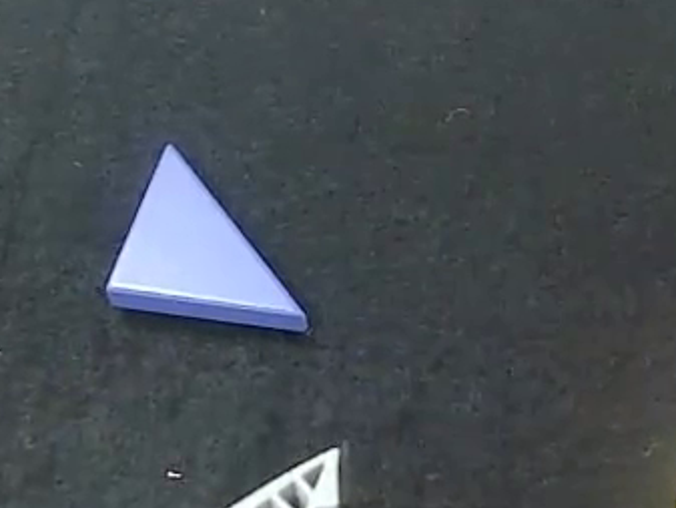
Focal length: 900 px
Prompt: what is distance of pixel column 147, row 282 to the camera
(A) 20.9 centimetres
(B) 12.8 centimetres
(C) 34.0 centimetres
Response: A

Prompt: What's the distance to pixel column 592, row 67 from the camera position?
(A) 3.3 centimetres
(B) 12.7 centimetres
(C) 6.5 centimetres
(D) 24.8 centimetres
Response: D

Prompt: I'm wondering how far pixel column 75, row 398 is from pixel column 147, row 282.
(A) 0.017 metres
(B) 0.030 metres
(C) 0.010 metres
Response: B

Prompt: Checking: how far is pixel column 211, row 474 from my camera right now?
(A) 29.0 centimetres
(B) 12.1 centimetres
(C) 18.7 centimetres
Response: C

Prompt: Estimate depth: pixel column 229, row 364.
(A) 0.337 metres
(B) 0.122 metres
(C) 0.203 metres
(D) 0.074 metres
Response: C

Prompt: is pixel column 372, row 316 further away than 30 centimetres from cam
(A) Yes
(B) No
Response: B

